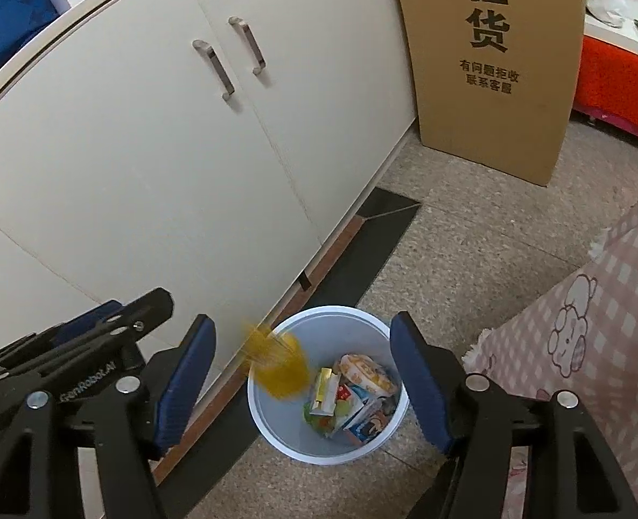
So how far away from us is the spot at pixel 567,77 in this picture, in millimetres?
496 millimetres.
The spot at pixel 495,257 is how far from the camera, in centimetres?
73.7 centimetres.
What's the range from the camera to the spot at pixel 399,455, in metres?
0.584 metres.
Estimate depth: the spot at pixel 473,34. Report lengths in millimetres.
564 millimetres.
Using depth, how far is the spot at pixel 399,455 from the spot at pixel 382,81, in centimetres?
84.5 centimetres.
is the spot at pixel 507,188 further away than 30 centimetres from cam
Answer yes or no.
Yes.
